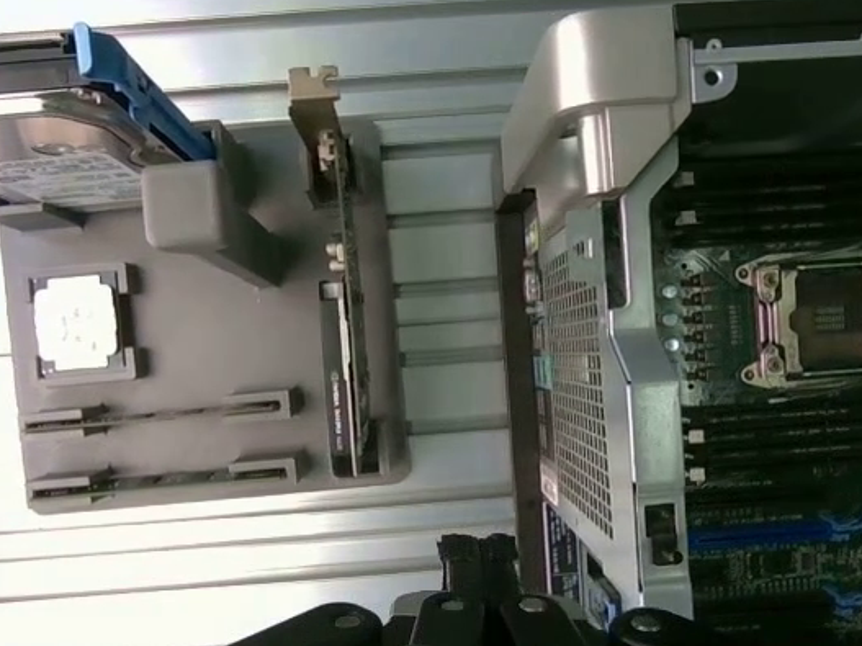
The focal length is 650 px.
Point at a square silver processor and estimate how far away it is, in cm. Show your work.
Pixel: (828, 309)
Edge pixels: (825, 253), (833, 384)
Size in the image = √((833 - 825)² + (384 - 253)²) = 131 px
Real size ≈ 7.2 cm
Distance = focal length × real size / size in the image = 650 × 7.2 / 131 = 35.7 cm
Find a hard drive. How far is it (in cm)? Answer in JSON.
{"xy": [54, 121], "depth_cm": 22.9}
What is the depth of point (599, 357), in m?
0.230
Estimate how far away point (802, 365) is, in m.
0.353
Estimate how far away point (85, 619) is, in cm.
37.2
